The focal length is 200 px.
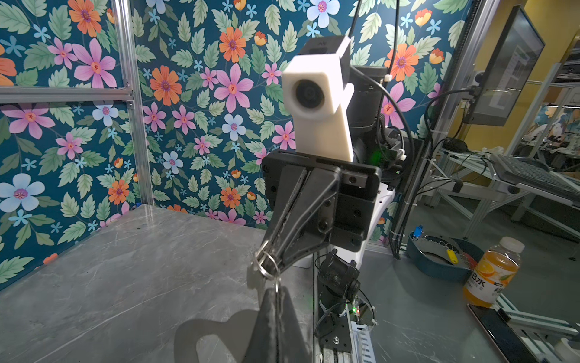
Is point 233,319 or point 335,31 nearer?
point 233,319

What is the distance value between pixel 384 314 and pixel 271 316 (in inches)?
23.41

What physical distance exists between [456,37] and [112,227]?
1.164m

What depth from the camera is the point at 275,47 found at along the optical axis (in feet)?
2.007

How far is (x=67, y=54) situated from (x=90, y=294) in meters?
0.577

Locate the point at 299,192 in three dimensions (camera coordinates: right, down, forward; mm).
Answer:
(16, 6, 155)

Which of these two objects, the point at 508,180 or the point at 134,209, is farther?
the point at 134,209

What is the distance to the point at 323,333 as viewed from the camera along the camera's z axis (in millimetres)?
450

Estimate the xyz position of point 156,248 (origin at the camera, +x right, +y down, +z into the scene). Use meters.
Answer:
(-0.379, 0.187, 0.631)

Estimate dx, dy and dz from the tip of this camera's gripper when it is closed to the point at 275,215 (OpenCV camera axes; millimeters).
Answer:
(-2, -30, 51)

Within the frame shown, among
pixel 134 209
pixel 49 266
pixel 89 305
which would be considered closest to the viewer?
pixel 89 305

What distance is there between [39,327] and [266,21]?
86.3 cm

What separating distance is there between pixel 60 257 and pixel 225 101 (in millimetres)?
635

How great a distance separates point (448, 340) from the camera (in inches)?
19.10

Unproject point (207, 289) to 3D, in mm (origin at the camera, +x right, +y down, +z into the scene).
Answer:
(-184, 258, 528)

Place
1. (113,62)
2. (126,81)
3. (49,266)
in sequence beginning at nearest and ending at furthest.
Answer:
(49,266) < (113,62) < (126,81)

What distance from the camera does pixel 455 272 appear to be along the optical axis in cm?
62.5

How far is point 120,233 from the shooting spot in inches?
26.33

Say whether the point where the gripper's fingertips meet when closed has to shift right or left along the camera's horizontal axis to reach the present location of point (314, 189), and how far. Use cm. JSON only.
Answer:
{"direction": "right", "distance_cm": 2.7}

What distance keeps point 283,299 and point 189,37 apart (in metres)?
0.788

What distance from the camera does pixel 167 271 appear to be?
56.2cm

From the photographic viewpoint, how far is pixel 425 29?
545mm

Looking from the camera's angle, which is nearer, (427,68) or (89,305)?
(89,305)

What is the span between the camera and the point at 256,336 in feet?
0.213

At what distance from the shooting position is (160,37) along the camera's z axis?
2.159 feet

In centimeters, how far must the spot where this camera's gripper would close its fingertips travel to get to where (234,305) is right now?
47.6

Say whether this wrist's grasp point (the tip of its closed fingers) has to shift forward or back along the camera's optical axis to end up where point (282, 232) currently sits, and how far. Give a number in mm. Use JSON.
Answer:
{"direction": "forward", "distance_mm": 40}
